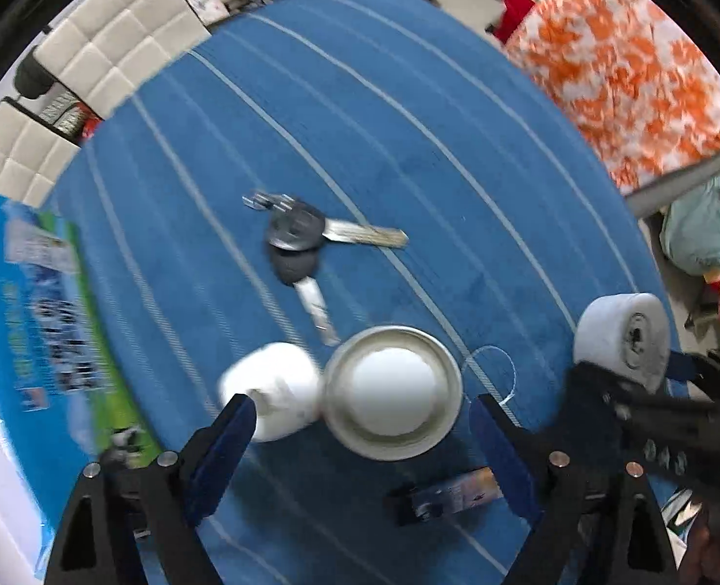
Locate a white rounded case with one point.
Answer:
(274, 389)

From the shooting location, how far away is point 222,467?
0.228 feet

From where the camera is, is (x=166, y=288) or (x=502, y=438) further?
(x=166, y=288)

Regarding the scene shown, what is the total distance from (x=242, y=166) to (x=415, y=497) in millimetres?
237

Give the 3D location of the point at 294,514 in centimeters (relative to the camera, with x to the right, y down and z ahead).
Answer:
(-4.4, 14.5, 15.4)

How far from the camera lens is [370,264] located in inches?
6.56

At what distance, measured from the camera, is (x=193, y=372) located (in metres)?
0.165

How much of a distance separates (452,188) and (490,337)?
0.091m

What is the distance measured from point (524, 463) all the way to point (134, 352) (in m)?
0.232

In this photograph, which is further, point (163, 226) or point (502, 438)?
point (163, 226)

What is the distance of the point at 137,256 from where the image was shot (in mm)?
174

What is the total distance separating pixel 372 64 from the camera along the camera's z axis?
0.179 metres

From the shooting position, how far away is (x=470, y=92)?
0.570ft

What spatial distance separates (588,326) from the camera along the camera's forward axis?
0.498ft

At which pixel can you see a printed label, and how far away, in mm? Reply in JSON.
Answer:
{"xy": [450, 494], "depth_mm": 146}

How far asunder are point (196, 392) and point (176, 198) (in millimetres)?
134

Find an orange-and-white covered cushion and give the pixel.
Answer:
(628, 74)

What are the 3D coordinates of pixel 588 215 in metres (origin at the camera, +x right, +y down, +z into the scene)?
(0.161, -0.058, 0.162)

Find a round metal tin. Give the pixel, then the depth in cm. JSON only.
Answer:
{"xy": [391, 392], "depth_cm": 14.9}

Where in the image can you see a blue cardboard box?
(32,323)

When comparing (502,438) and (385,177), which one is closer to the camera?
(502,438)

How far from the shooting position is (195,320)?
16.8cm
